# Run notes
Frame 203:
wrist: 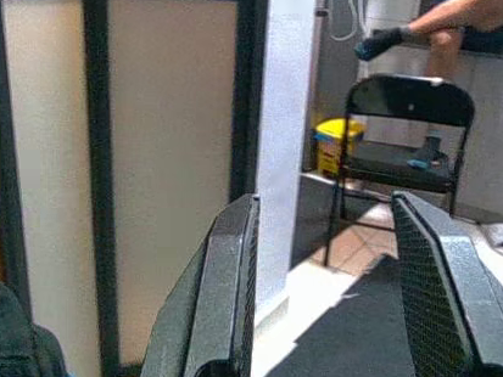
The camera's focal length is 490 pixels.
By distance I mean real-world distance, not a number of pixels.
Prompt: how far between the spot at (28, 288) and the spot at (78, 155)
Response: 0.246 m

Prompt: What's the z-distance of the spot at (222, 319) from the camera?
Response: 0.075 m

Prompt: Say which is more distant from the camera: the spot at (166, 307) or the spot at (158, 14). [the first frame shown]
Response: the spot at (158, 14)

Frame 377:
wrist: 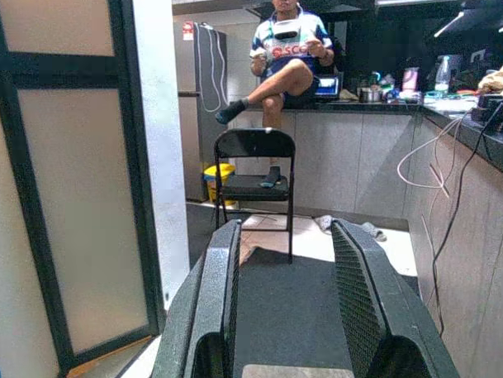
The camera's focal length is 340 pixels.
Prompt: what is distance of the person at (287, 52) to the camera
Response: 1.795 m

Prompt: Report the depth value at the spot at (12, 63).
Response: 0.808 m

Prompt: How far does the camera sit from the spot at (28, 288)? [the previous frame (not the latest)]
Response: 0.791 m

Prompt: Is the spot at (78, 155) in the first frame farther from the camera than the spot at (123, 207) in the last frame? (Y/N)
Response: N

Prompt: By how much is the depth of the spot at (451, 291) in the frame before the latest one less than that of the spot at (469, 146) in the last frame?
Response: 0.772 m

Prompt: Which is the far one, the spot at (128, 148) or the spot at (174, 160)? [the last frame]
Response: the spot at (174, 160)

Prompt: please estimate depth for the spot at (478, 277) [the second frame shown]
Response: 0.738 m

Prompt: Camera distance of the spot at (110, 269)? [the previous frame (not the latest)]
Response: 1.046 m

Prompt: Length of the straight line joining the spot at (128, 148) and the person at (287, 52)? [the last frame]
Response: 1.139 m

